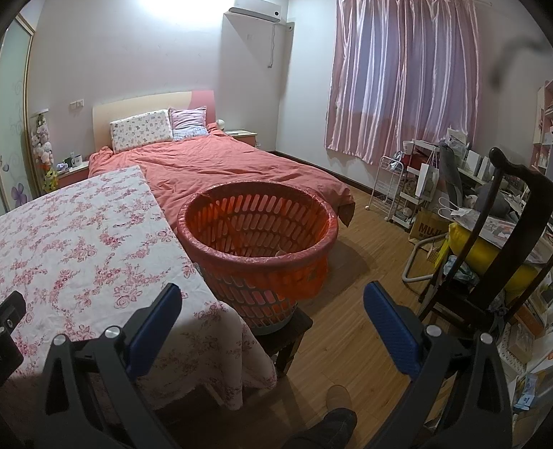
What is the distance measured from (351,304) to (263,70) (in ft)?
9.94

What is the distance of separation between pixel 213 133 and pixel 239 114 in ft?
2.24

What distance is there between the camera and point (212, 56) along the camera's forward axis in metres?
2.04

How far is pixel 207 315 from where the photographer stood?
0.18 metres

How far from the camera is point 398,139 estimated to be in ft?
5.92

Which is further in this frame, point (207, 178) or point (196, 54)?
point (196, 54)

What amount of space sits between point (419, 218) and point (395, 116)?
3.489ft

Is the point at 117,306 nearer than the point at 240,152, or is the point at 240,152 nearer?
the point at 117,306

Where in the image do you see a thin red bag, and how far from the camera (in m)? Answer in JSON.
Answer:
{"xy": [257, 238], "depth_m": 0.537}

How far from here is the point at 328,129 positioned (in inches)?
96.79

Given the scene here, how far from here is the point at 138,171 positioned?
1.632ft

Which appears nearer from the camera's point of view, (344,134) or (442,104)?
(442,104)

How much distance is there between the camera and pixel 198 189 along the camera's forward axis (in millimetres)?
1035

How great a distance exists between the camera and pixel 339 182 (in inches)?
49.86

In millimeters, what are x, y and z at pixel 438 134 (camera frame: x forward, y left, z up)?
(1494, -1491, 828)

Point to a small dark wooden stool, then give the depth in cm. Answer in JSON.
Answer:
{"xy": [289, 332], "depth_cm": 45.8}

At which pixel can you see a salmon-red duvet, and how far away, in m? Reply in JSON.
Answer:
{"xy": [217, 162], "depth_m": 1.423}

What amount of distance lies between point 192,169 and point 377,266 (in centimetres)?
134.1

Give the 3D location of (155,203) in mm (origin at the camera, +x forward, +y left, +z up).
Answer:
(355, 217, 38)

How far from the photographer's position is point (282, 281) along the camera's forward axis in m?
0.29
